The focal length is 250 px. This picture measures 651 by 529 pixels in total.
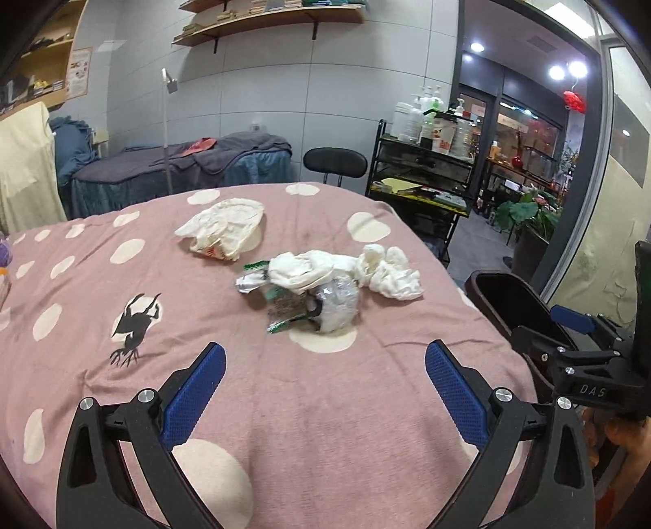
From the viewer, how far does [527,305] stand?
0.419 meters

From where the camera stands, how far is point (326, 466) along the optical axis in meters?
0.113

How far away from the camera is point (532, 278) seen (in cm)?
132.9

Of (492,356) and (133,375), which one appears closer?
(133,375)

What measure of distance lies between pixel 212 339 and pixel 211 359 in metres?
0.115

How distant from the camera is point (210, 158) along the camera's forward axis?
0.745 m

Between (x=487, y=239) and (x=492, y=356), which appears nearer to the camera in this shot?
(x=492, y=356)

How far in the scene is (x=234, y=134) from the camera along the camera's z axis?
1.044 meters

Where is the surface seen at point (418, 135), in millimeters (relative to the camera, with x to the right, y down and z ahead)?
(328, -494, 759)

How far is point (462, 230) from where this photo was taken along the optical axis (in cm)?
277.6

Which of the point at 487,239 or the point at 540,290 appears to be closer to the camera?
the point at 540,290

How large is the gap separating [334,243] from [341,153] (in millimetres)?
887

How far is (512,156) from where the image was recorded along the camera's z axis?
10.048ft

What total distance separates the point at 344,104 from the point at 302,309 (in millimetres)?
1236

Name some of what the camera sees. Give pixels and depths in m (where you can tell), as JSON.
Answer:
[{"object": "pink bed", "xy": [122, 399]}, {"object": "trash", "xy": [324, 289], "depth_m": 0.236}]

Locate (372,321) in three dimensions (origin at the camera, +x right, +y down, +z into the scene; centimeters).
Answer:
(4.8, 5.0, 25.5)

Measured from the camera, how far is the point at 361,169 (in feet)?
3.421

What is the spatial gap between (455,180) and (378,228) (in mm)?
564
